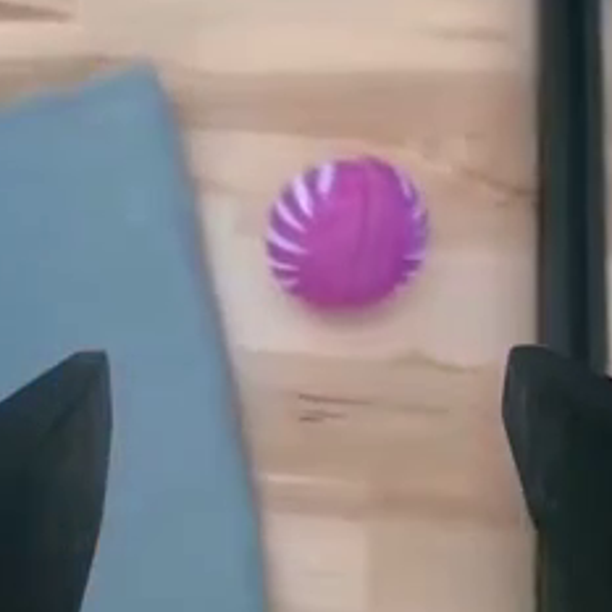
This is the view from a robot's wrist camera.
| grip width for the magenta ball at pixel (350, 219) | 53 mm. |
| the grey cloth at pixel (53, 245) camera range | 312 mm. |
